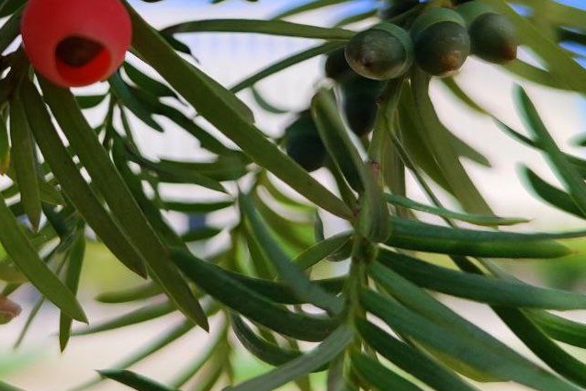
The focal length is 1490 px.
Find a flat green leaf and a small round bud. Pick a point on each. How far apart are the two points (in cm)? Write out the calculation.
Flat green leaf: pixel (120, 198), depth ≈ 12.2 cm
Small round bud: pixel (440, 42), depth ≈ 13.2 cm
Difference in the image plane ≈ 3.1 cm
Depth difference = 13.2 - 12.2 = 1.0 cm
Distance = sqrt(difference in the image plane^2 + depth difference^2) = sqrt(3.1^2 + 1.0^2) = 3.3 cm
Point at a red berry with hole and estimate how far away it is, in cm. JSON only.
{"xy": [75, 32], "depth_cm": 11.5}
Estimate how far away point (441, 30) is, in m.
0.132
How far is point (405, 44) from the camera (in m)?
0.134
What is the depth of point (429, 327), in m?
0.119
